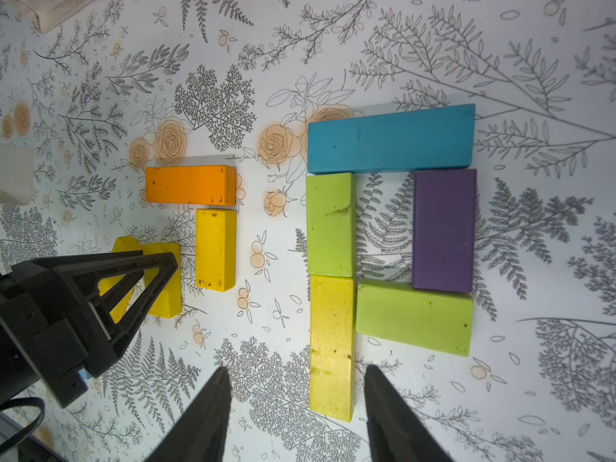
Need the closer of the spot at pixel x=177, y=290 and the spot at pixel x=327, y=166 to the camera. -> The spot at pixel x=327, y=166
The spot at pixel x=280, y=74 is how far from the camera? -> Roughly 184 mm
Looking at this photo, is the spot at pixel x=438, y=81 farther from the camera than the spot at pixel x=45, y=123? Reply YES or NO. -> NO
